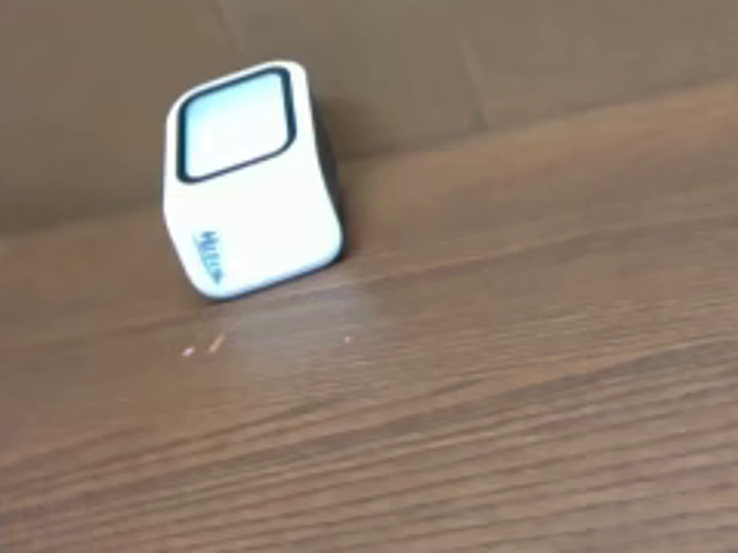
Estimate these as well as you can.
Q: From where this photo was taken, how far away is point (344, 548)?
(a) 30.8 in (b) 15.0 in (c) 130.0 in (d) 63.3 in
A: (b) 15.0 in
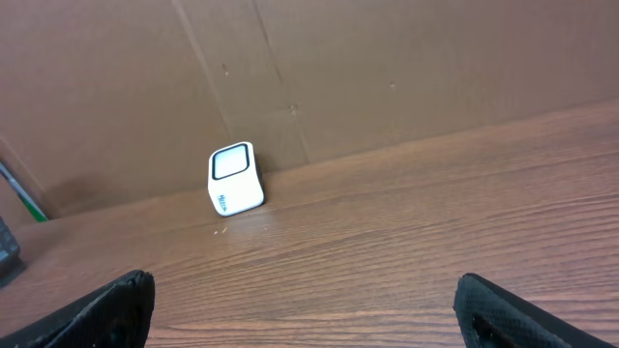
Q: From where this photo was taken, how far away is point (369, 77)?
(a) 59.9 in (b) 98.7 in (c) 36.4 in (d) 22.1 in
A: (d) 22.1 in
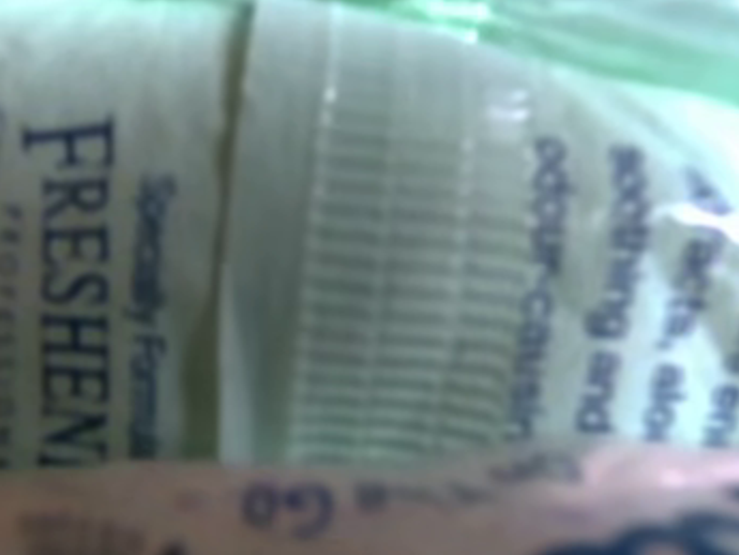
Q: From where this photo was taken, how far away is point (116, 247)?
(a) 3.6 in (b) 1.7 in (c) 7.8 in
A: (a) 3.6 in
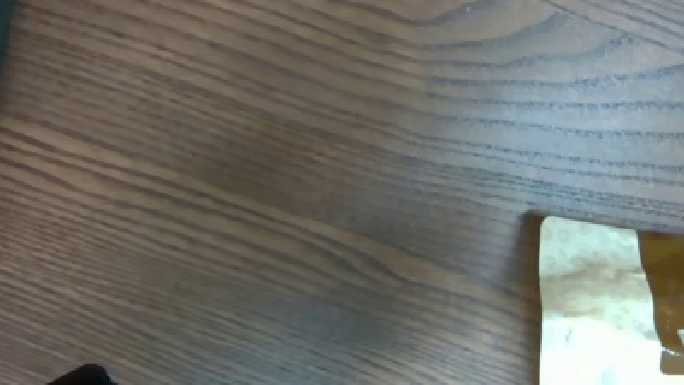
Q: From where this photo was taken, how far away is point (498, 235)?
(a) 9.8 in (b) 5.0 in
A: (a) 9.8 in
